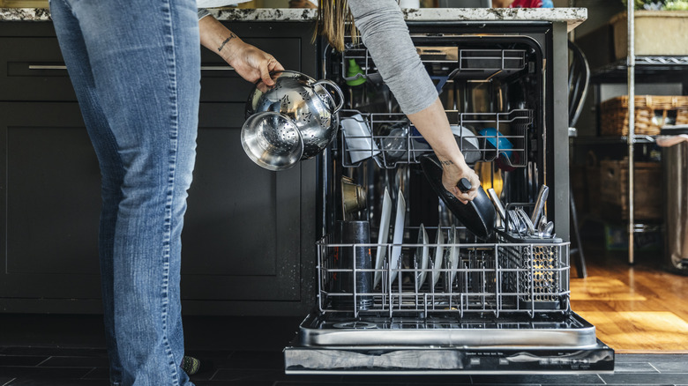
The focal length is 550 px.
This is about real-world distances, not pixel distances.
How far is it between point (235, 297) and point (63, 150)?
0.63 metres

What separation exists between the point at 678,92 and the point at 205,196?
290 centimetres

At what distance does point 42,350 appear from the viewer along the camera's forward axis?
1.41m

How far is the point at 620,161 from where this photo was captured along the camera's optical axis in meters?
2.91

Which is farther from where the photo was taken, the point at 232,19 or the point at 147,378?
the point at 232,19

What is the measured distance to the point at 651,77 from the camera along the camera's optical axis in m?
3.25

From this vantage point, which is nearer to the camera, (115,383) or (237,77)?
(115,383)

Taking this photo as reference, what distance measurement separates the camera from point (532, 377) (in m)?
1.20

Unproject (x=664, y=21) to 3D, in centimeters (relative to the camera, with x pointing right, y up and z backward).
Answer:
(156, 84, -270)

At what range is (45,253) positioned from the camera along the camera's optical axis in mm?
1562

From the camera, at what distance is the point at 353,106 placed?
1.79m

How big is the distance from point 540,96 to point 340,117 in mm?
505

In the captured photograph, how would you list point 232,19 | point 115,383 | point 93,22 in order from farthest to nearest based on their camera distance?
1. point 232,19
2. point 115,383
3. point 93,22

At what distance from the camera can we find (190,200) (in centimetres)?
153

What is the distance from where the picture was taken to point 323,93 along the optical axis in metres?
1.23

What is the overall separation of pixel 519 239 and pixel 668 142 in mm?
1729

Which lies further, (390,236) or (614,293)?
(614,293)

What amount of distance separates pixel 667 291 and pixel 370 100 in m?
1.36

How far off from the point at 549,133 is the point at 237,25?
0.86 m

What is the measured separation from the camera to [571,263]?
8.80ft

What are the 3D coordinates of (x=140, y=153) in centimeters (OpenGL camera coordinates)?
(-30, 6, -80)

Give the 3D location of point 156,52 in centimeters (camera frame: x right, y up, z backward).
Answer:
(-27, 20, -79)

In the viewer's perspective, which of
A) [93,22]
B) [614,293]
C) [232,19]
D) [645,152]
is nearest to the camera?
[93,22]
